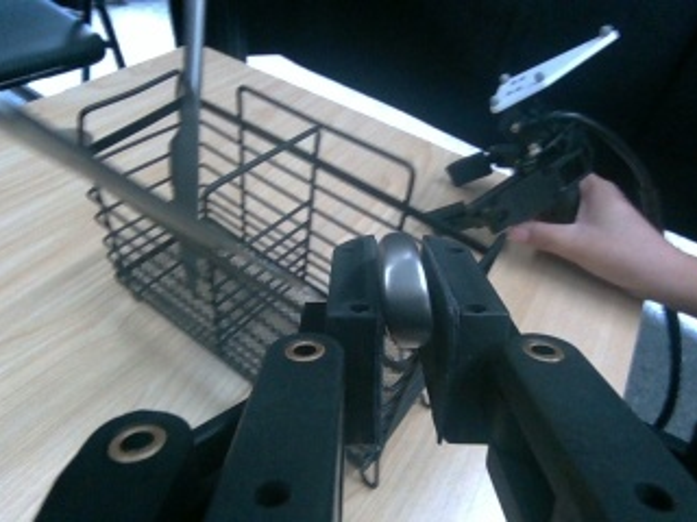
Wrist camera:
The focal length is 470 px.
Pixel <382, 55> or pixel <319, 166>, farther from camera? pixel <382, 55>
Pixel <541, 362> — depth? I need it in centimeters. 6.9
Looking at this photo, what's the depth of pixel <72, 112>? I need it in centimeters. 48.2
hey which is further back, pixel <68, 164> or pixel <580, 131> pixel <580, 131>
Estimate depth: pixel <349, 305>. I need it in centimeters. 8.0
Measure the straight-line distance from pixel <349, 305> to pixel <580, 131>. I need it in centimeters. 33.5
